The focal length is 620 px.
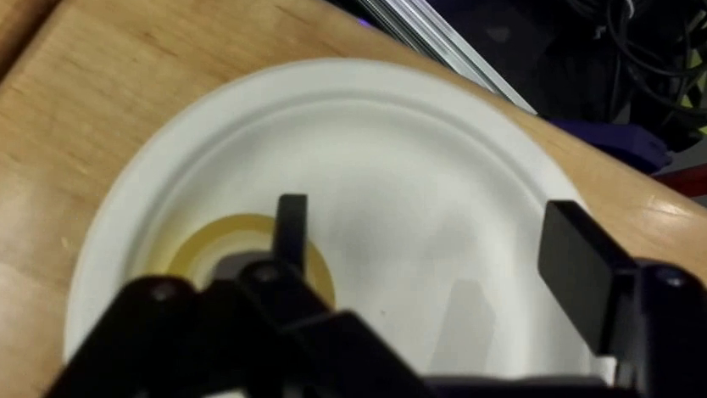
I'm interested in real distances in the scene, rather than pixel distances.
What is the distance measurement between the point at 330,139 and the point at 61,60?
85 millimetres

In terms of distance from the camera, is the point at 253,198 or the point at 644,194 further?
the point at 644,194

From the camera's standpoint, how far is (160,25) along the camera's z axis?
0.19m

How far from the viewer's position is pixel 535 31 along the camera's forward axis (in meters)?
0.50

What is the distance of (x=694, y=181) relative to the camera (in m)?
0.88

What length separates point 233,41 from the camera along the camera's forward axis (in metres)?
0.20

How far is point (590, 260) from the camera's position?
0.476 ft

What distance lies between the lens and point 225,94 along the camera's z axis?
176mm

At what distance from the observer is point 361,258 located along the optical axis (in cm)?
18.6

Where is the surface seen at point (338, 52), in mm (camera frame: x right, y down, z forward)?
(-5, -50, 211)

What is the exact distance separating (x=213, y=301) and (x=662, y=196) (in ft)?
0.61

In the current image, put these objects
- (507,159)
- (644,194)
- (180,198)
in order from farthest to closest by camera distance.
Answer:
(644,194)
(507,159)
(180,198)

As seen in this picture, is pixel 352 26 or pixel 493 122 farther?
pixel 352 26

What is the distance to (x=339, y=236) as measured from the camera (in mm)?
185

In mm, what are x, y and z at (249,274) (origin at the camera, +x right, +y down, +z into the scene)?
(-20, 14, 119)

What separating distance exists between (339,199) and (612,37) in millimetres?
378

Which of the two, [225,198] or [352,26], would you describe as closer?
[225,198]

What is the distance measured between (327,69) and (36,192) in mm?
91

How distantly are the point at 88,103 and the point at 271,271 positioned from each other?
0.323 feet

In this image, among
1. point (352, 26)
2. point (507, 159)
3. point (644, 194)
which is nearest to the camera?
point (507, 159)

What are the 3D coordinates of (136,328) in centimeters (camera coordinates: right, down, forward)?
(-3.6, 2.1, 10.2)

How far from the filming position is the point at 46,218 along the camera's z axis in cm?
17.2
